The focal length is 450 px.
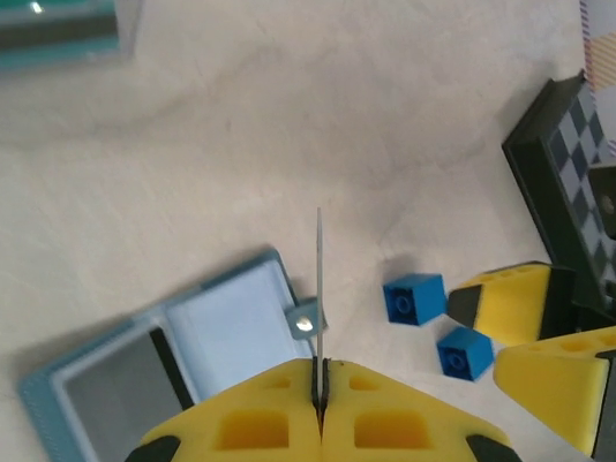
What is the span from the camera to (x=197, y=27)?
27.7 cm

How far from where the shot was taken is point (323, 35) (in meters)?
0.340

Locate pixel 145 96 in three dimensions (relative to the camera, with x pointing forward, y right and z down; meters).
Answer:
(0.254, -0.091, -0.076)

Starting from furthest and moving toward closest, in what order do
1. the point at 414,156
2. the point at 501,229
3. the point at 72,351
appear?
the point at 501,229, the point at 414,156, the point at 72,351

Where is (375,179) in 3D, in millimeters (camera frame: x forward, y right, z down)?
(366, 55, -42)

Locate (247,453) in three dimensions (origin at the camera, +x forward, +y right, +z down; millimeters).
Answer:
(59, -8, 29)

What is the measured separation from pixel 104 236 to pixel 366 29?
0.875ft

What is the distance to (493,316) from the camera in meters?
0.265

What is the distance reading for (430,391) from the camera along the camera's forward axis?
395 mm

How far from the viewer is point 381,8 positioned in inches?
15.12

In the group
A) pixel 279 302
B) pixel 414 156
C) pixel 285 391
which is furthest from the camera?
pixel 414 156

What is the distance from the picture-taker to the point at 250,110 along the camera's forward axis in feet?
0.974

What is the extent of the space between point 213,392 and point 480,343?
0.241 m

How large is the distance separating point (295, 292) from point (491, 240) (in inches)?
10.21

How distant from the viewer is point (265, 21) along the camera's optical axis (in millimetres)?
308

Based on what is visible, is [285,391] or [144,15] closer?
[285,391]

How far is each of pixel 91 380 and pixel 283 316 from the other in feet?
0.368

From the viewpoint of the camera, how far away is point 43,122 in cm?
22.3

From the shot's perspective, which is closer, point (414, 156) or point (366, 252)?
point (366, 252)

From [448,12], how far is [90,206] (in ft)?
1.293

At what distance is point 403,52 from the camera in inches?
15.70

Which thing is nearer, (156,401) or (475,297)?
(156,401)
